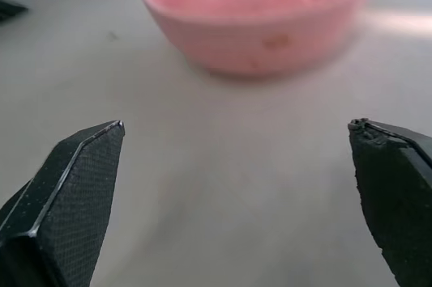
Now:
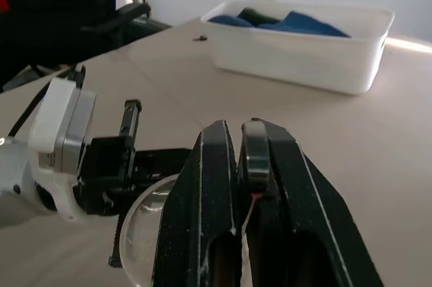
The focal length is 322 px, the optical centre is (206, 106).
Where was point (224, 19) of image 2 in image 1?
out of view
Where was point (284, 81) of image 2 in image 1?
out of view
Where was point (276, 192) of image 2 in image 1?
on the gripper
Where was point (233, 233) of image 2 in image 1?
on the gripper
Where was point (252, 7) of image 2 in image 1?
out of view
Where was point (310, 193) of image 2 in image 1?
on the gripper
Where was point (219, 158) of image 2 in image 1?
on the gripper
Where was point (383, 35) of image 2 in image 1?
out of view
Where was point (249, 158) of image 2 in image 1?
on the gripper
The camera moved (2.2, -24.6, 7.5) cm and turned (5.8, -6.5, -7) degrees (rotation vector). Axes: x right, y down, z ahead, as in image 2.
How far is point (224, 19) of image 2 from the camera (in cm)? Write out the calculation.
In image 1: out of view, so can't triangulate
Depth ~ 46.1 cm
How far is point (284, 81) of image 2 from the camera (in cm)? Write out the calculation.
In image 1: out of view, so can't triangulate
Depth ~ 46.0 cm
